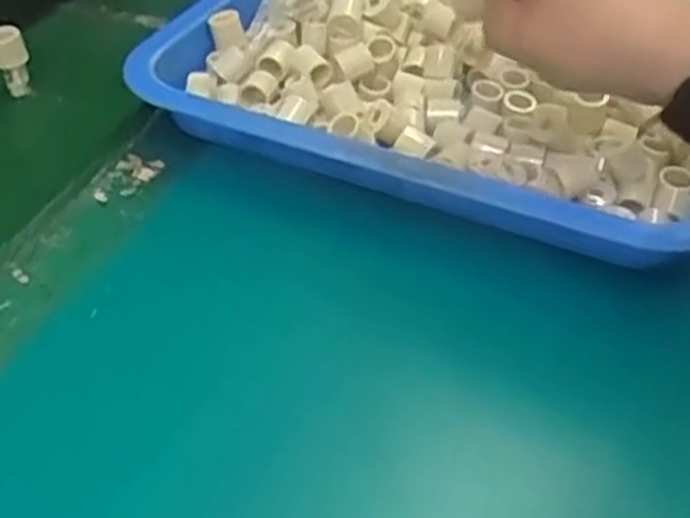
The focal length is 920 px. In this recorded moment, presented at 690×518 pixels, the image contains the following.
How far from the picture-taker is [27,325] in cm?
42.2

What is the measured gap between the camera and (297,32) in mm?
549

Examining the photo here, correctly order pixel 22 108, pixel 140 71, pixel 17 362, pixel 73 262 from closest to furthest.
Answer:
pixel 17 362 → pixel 73 262 → pixel 140 71 → pixel 22 108

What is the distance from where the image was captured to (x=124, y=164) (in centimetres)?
51.8

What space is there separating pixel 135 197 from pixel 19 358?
0.120m

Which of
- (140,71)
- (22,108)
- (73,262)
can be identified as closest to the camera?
(73,262)

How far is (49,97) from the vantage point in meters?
0.590

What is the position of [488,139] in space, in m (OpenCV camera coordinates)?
(0.078, -0.065, 0.498)

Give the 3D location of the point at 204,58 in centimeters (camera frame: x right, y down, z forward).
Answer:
(-8.5, -12.2, 56.2)

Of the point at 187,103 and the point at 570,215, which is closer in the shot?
the point at 570,215

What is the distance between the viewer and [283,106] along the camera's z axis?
1.653ft

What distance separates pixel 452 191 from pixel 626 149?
96 millimetres

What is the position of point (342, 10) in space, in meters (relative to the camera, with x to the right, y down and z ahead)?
(-0.001, -0.147, 0.544)

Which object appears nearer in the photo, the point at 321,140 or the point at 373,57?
the point at 321,140

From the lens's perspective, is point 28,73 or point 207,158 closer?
point 207,158

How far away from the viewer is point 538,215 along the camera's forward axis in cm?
42.9

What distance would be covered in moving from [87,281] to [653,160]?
29.6cm

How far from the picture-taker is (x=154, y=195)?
496 mm

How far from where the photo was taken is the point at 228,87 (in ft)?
1.747

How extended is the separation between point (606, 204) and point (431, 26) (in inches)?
7.14

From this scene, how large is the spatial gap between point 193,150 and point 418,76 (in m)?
0.139

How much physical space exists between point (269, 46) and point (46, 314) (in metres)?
0.214

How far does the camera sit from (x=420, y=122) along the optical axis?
51.5 cm
